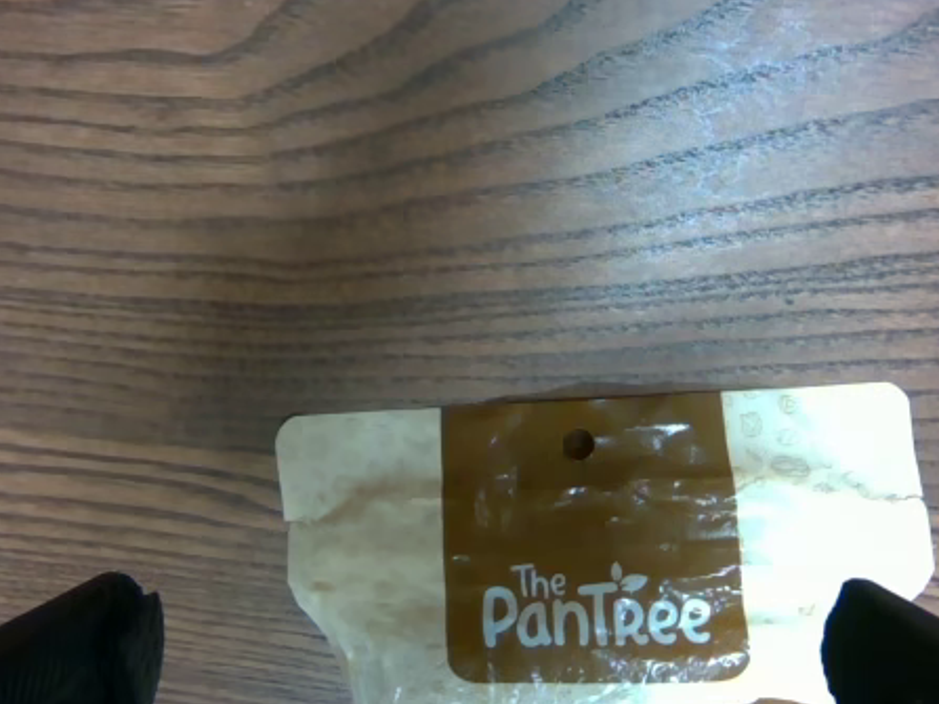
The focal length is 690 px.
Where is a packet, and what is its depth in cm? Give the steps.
Pixel: (576, 560)
Edge pixels: (294, 594), (932, 561)
Size in pixels = sqrt((932 - 294)^2 + (594 - 561)^2) = 639 px
True size ≈ 16.3 cm
Depth = focal length * true size / size in pixels = 690 * 16.3 / 639 = 17.6 cm
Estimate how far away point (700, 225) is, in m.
0.157
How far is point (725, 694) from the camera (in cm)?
15.8
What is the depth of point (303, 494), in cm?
18.5
